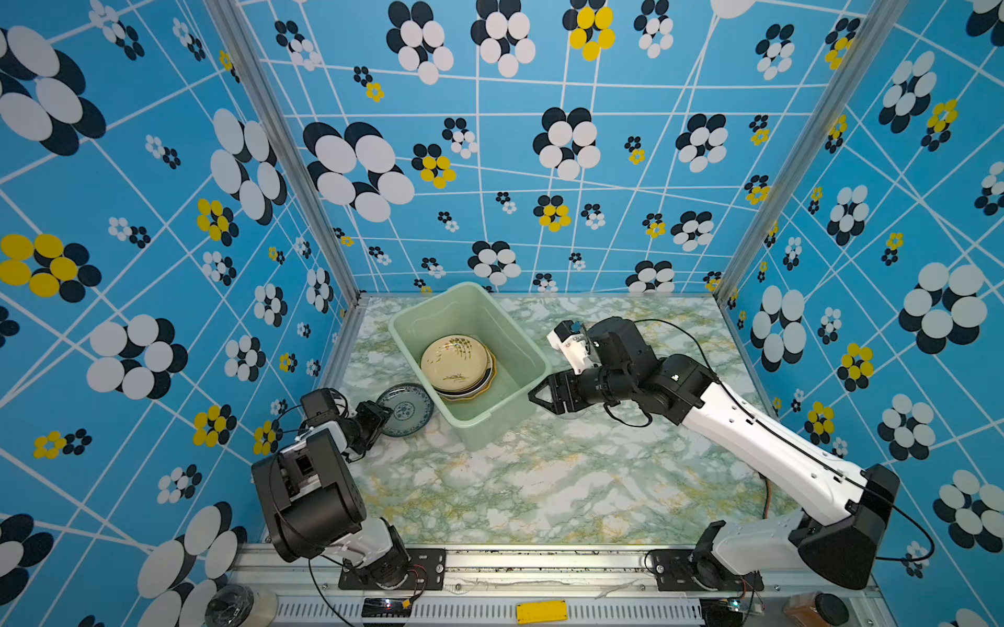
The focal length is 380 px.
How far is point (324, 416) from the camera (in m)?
0.739
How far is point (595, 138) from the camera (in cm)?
89.8
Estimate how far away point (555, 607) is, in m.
0.713
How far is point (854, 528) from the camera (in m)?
0.382
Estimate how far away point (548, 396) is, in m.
0.998
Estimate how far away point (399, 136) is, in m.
0.896
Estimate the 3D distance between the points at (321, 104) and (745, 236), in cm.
112.6
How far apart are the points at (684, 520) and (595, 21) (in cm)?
101.6
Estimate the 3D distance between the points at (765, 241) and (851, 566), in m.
0.876
